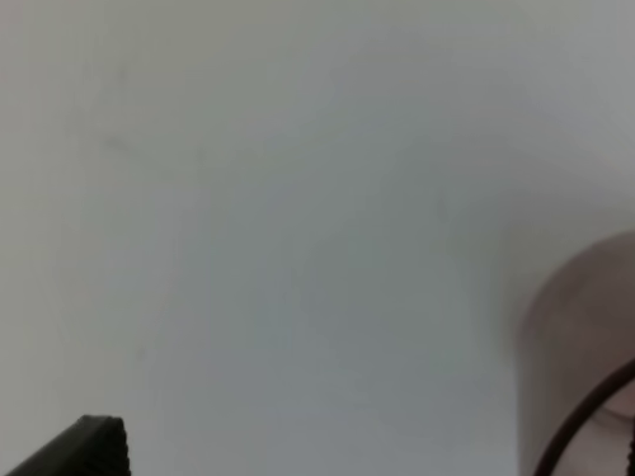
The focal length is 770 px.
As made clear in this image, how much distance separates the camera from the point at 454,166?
7.39 inches

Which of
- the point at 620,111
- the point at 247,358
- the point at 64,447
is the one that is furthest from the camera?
the point at 247,358

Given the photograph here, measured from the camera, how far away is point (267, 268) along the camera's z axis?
206 millimetres

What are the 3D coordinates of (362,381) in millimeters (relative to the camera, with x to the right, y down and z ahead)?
(12, 39, 206)

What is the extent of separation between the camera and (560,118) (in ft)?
0.590

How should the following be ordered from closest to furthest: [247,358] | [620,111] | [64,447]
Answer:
1. [64,447]
2. [620,111]
3. [247,358]

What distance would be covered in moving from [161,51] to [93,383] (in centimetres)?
9.7

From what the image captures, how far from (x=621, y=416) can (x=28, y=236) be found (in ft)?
0.545

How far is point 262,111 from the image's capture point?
0.196 m

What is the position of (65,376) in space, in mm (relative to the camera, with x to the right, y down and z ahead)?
(-73, 40, 229)

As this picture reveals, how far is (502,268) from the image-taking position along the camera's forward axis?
190 millimetres

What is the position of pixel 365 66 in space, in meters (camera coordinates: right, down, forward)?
(0.012, -0.042, 0.187)

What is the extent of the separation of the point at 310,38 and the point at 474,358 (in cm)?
9.0

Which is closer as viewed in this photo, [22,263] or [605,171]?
[605,171]

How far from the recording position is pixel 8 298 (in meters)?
0.227

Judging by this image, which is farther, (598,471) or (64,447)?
(598,471)

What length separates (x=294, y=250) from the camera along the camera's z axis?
20.3cm

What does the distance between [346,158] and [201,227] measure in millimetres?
44

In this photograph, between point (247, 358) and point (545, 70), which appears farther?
point (247, 358)

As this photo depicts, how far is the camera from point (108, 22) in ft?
0.658

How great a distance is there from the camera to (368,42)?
0.186 meters

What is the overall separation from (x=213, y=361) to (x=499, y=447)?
0.265 ft

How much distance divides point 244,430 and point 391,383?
0.149ft
